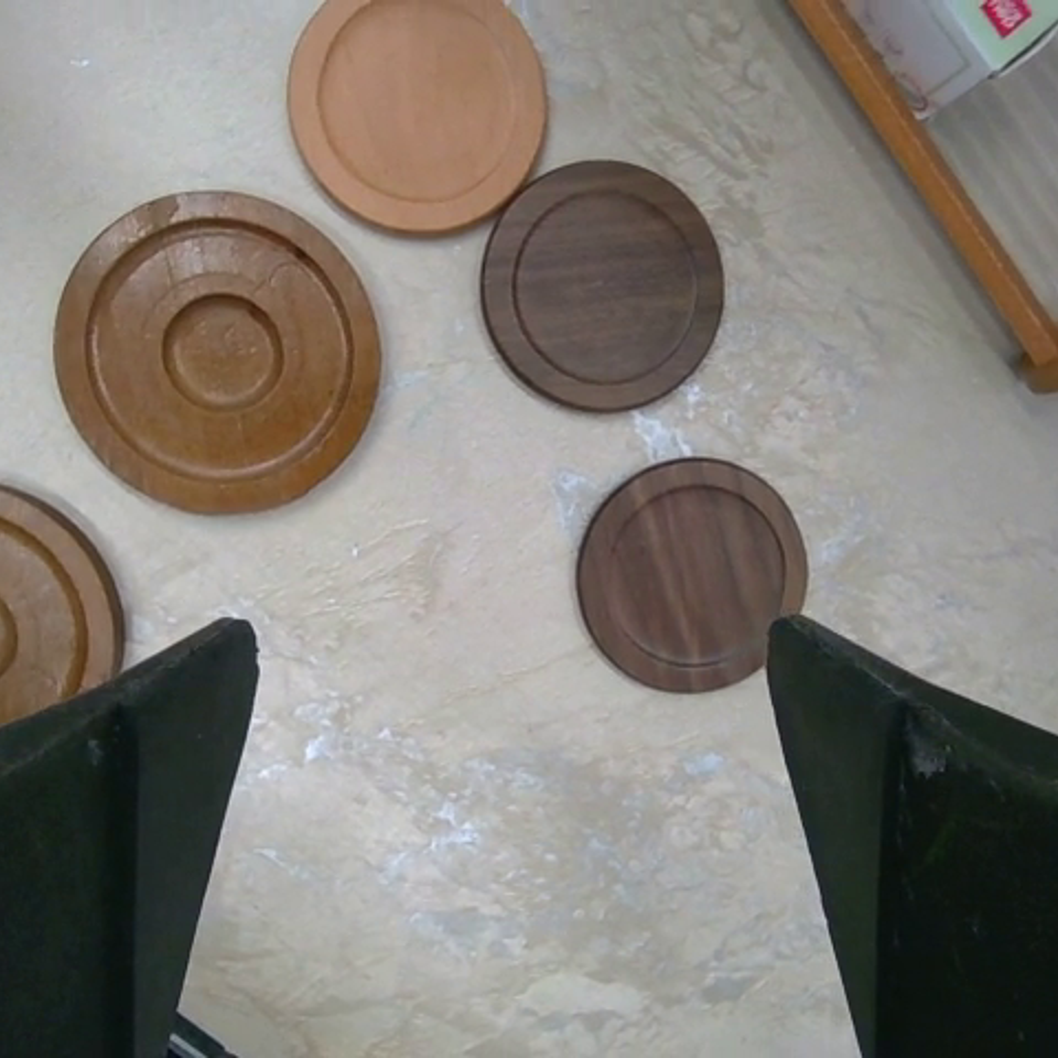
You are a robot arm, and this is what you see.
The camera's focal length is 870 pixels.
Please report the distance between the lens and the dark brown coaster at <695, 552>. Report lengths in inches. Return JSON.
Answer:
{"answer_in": 12.9}
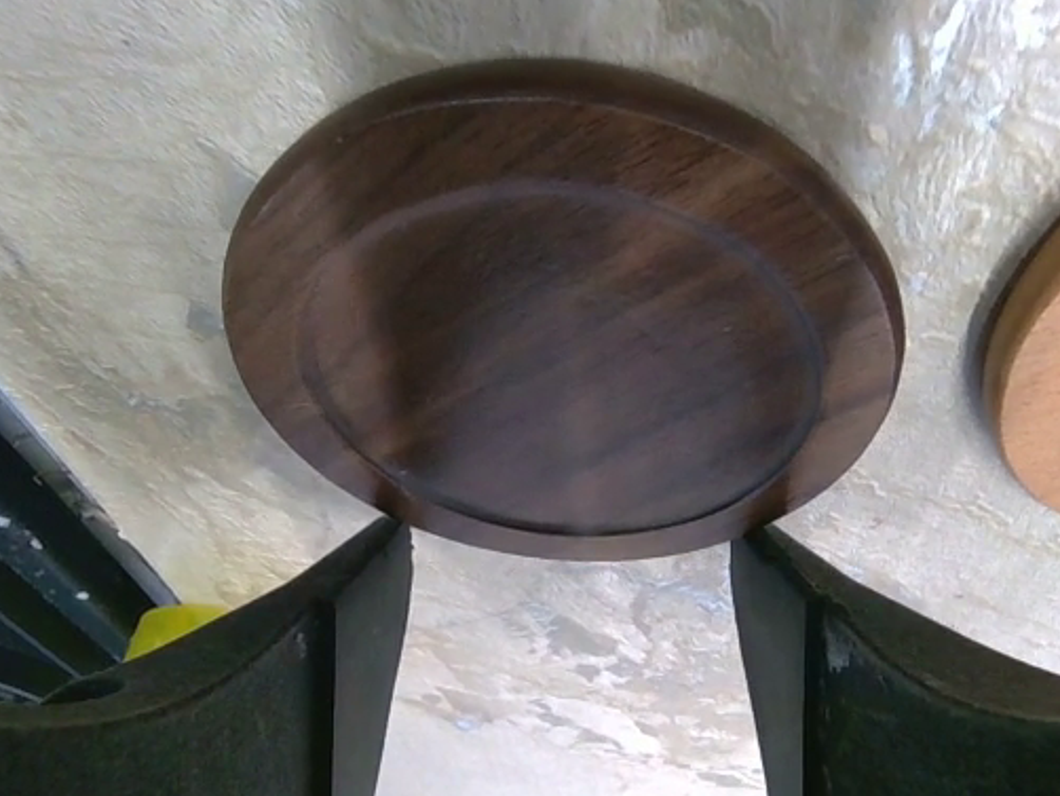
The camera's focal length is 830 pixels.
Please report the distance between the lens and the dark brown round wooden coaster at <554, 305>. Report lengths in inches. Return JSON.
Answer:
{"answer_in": 3.8}
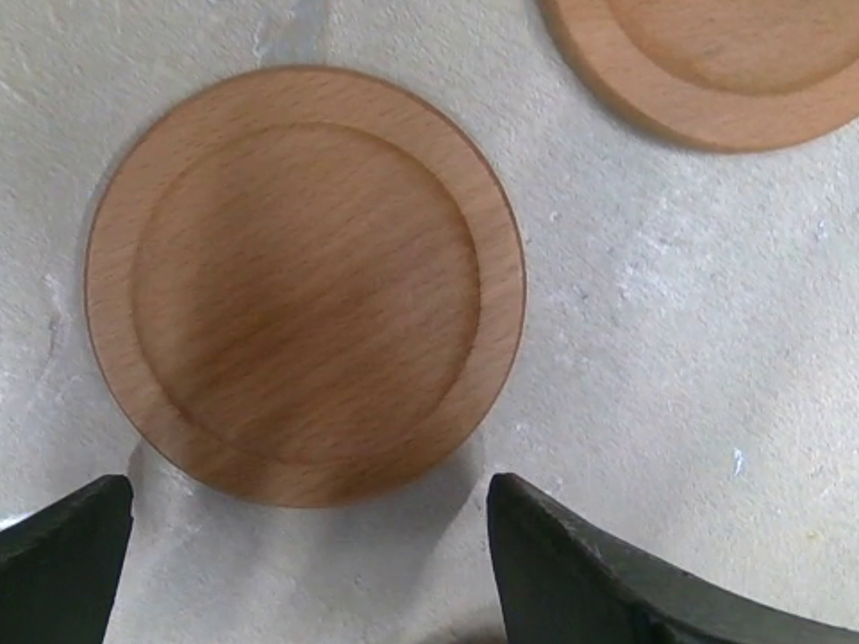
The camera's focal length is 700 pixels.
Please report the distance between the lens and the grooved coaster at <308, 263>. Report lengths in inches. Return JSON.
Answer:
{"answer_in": 5.7}
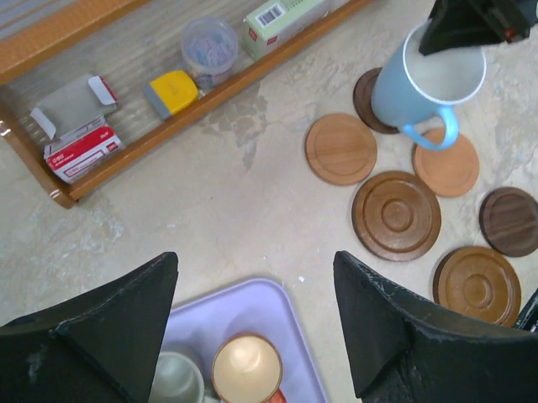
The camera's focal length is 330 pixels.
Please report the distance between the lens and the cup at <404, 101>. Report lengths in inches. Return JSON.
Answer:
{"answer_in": 13.0}
